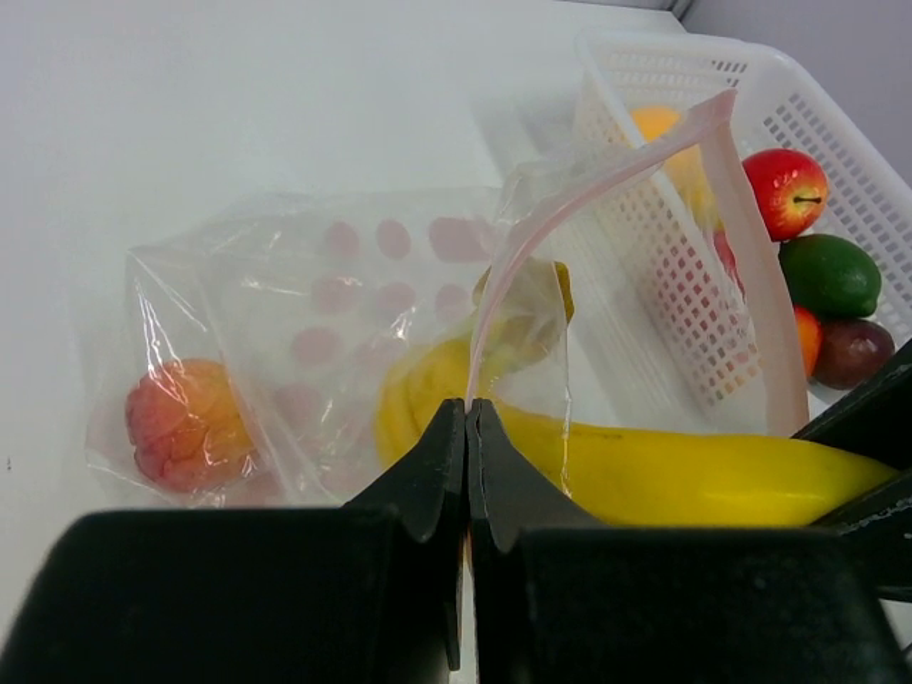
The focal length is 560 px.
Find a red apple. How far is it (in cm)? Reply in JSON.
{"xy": [787, 178], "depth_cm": 46.3}
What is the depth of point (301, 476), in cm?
30.1
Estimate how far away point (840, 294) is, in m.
0.44
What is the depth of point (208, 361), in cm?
31.5
